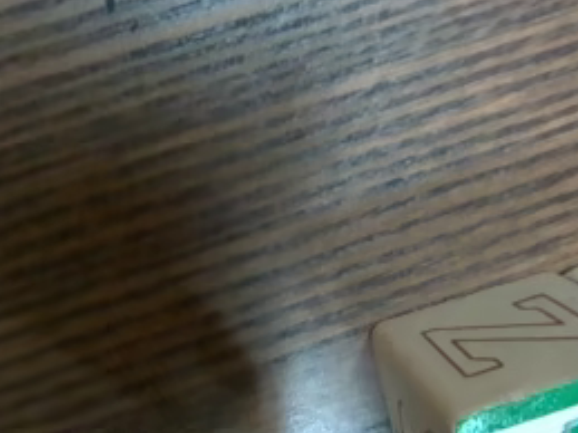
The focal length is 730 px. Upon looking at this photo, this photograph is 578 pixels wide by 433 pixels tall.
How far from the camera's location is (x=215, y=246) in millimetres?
101

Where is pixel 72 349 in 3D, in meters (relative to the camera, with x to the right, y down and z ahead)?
(-0.030, 0.019, 0.100)

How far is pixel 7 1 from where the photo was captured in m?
0.090

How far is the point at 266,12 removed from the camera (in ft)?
0.315

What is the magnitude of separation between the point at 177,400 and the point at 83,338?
16 millimetres

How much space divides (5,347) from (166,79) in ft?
0.141

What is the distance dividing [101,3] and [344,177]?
0.039 m

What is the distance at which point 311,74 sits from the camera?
3.88 inches

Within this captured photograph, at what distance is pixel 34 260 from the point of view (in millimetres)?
96

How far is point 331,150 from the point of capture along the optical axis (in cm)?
10.1

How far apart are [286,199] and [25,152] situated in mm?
35

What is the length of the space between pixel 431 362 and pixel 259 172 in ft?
0.111

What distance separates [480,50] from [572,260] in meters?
0.035

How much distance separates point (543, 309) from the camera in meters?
0.099

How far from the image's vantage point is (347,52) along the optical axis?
0.099 metres

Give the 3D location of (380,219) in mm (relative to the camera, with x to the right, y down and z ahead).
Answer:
(13, 1, 104)

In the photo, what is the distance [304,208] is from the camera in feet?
0.334

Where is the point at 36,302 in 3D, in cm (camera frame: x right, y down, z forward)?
(-3.5, 1.2, 9.7)
